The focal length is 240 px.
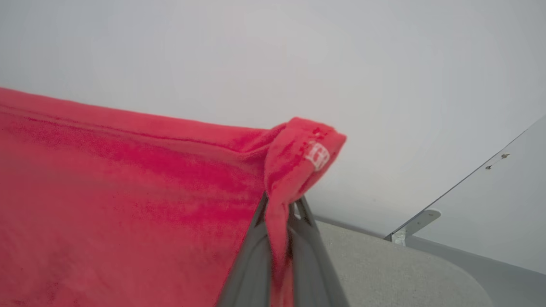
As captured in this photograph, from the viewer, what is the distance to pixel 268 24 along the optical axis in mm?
300

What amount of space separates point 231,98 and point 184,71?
8.4cm

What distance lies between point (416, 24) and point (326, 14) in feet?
0.35

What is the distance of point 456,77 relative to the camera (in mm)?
303

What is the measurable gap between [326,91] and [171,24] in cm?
24.0

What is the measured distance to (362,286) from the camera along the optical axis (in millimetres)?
373

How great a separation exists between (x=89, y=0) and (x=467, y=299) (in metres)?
0.75

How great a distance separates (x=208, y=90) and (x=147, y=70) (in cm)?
10.4

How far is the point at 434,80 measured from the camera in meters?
0.31

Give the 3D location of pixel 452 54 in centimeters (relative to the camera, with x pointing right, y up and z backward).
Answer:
(22.0, 12.2, -28.1)

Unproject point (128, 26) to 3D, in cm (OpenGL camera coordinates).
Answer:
(-20.9, 18.3, -33.5)

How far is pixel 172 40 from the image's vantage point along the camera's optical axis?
341mm

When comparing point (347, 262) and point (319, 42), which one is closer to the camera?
point (319, 42)

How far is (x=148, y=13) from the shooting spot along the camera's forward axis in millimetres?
316

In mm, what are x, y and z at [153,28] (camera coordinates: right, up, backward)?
(-170, 178, -332)

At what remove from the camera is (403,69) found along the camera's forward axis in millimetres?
312

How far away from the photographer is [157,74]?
391mm

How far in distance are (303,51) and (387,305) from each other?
395 mm

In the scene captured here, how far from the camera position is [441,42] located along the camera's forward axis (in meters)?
0.28

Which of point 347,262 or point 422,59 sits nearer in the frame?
point 422,59

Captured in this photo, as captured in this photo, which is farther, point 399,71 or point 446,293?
point 446,293
